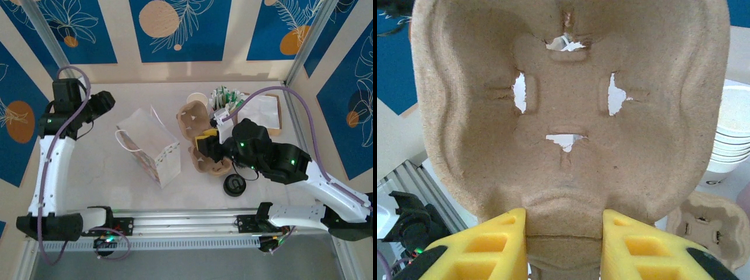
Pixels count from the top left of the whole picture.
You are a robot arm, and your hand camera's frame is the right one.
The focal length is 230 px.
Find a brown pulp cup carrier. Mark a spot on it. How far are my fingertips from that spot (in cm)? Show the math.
Where the fingertips would meet: at (565, 222), depth ≈ 9.4 cm
Brown pulp cup carrier: at (563, 87), depth ≈ 11.6 cm
Ahead = object depth - fingertip depth = 11.6 - 9.4 = 2.2 cm
Right of the fingertips ≈ -0.1 cm
Down from the fingertips ≈ -6.0 cm
Total distance = sqrt(ahead^2 + right^2 + down^2) = sqrt(2.2^2 + (-0.1)^2 + (-6.0)^2) = 6.4 cm
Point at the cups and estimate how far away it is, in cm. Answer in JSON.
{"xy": [730, 134], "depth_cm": 30.4}
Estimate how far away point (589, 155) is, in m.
0.11
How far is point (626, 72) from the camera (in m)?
0.11
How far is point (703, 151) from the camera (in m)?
0.08
